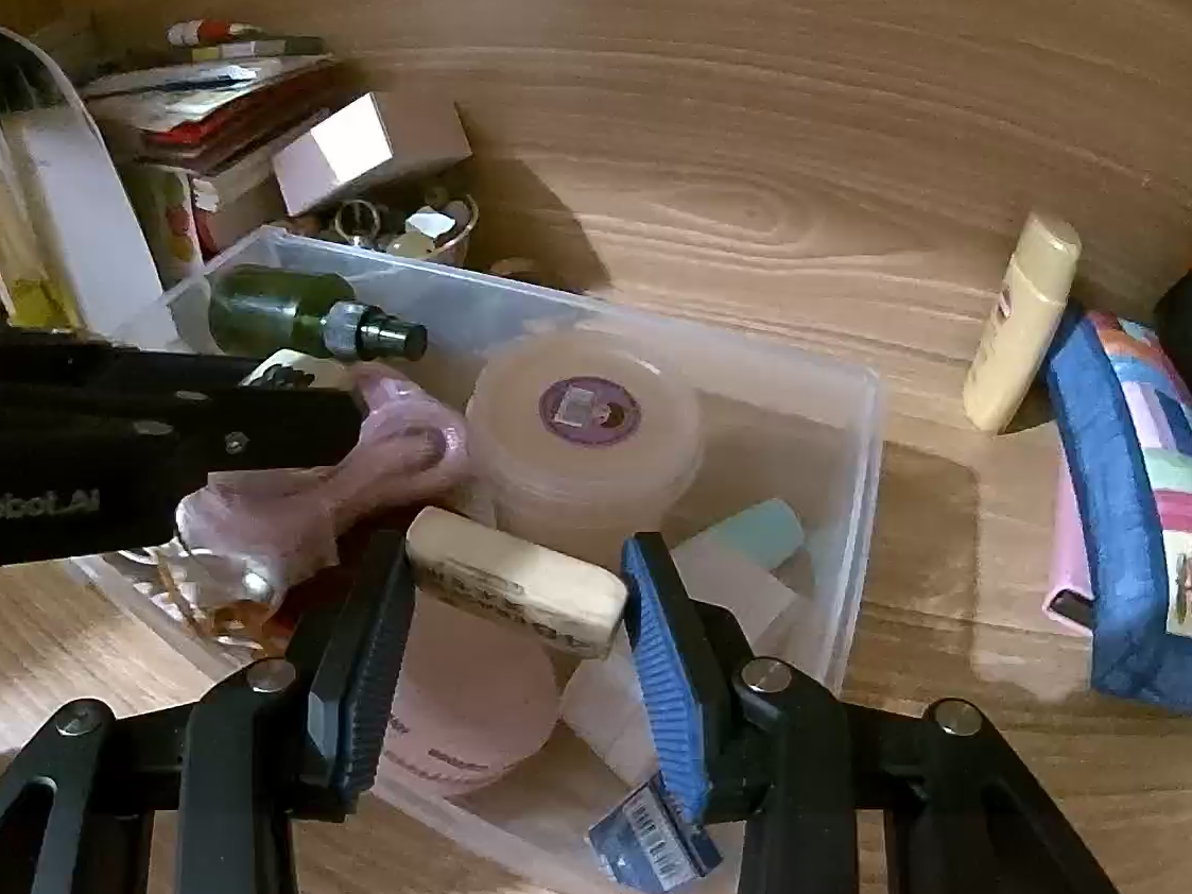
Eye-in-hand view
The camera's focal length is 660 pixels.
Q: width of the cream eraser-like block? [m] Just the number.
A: 0.014
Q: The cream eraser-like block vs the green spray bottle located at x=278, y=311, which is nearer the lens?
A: cream eraser-like block
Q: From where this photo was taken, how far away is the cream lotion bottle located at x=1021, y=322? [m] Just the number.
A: 0.209
